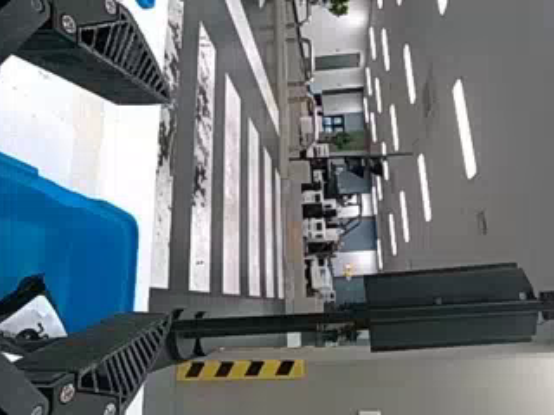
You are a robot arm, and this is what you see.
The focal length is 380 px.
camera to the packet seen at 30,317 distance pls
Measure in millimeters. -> 342
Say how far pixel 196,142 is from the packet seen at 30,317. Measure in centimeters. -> 276.9
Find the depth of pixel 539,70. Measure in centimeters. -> 279.2
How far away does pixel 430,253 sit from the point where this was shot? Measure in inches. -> 257.2
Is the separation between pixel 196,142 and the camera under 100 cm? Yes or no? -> no
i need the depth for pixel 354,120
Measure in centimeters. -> 825.8
